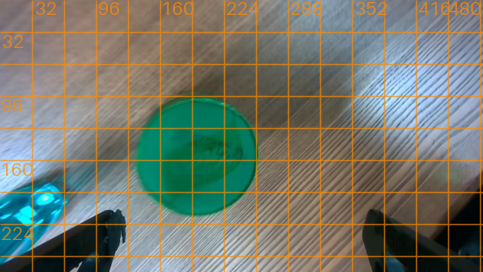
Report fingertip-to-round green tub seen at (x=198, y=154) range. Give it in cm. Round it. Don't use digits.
five centimetres

